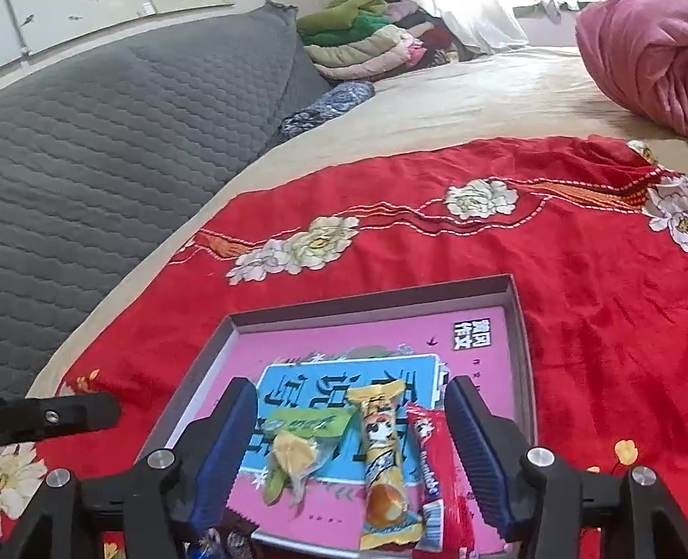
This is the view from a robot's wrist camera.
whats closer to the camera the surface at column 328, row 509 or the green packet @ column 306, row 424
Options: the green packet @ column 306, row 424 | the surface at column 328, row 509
the surface at column 328, row 509
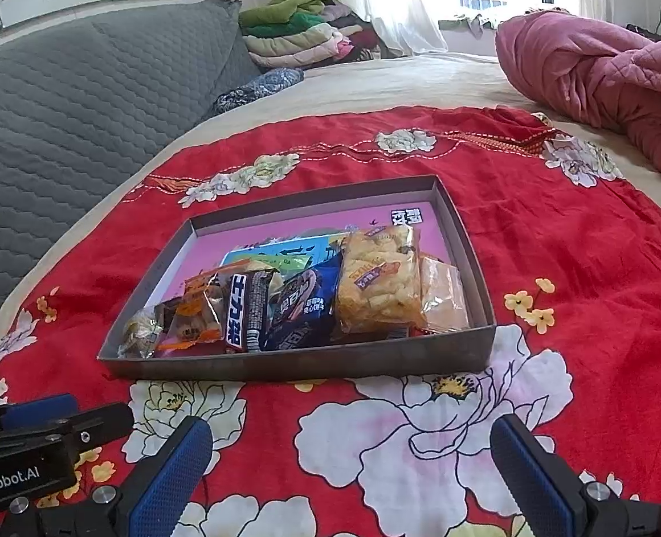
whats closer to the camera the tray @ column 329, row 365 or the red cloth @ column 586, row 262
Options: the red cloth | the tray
the tray
